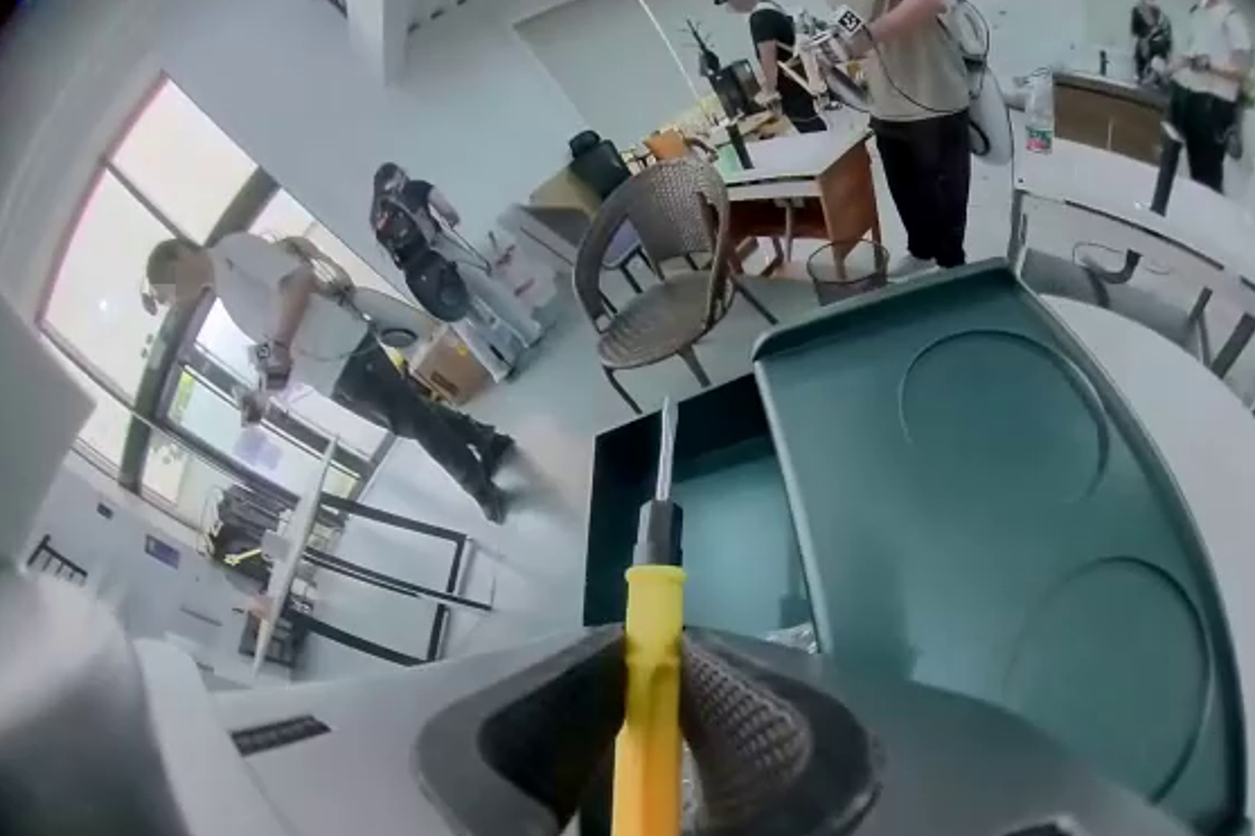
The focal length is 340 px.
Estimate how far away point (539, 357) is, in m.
2.290
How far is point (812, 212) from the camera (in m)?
1.228
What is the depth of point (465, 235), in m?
2.569
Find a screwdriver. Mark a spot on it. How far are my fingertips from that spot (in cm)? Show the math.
Where the fingertips would meet: pixel (636, 623), depth: about 10.7 cm
Screwdriver: pixel (647, 746), depth: about 9.2 cm
Ahead = object depth - fingertip depth = 9.2 - 10.7 = -1.5 cm
Right of the fingertips: about 0.4 cm
Down from the fingertips: about 3.9 cm
Distance = sqrt(ahead^2 + right^2 + down^2) = sqrt((-1.5)^2 + 0.4^2 + 3.9^2) = 4.2 cm
